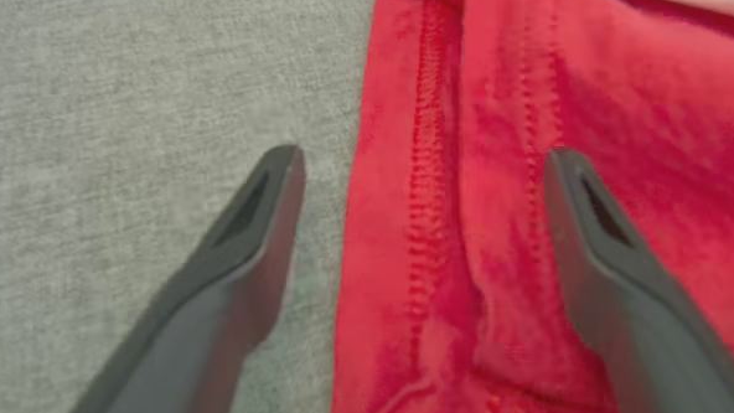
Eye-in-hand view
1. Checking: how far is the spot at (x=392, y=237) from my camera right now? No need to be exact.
11 cm
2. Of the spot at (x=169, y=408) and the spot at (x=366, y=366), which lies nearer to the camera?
the spot at (x=169, y=408)
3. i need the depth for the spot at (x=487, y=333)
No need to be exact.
10 cm
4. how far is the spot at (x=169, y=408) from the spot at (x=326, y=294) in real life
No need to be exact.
4 cm
